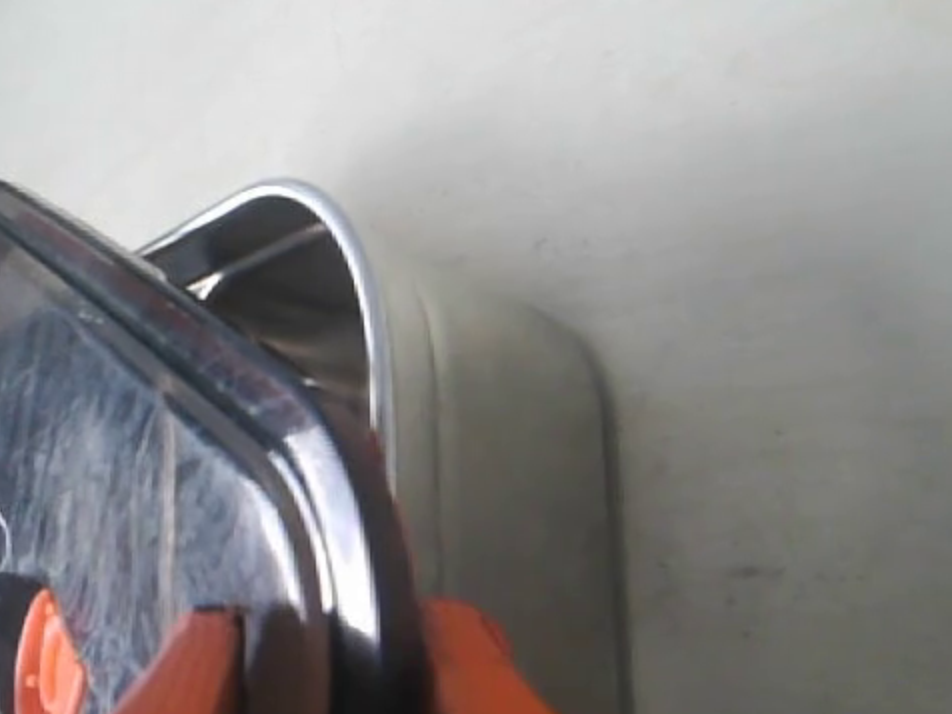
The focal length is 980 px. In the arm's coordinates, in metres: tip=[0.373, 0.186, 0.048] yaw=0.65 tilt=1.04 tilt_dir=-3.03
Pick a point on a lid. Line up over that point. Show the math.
Lid: at (119, 471)
Where the gripper would land: (682, 641)
Offset right in the image ≈ -0.046 m
Offset up in the image ≈ 0.026 m
Image right, in the arm's axes = (cos(yaw), sin(yaw)) = (cos(0.65), sin(0.65)) = (0.796, 0.605)
Image up, in the arm's axes = (-sin(yaw), cos(yaw)) = (-0.605, 0.796)
Move = offset right × image right + offset up × image up = -0.046 × (0.796, 0.605) + 0.026 × (-0.605, 0.796) = (-0.052, -0.007) m
Target = tip + move = (0.373, 0.186) + (-0.052, -0.007) = (0.321, 0.179) m
Length of the move = √((-0.052)² + (-0.007)²) = 0.052 m
Lined up already (within 0.02 m)? 0.052 ≥ 0.02, so no
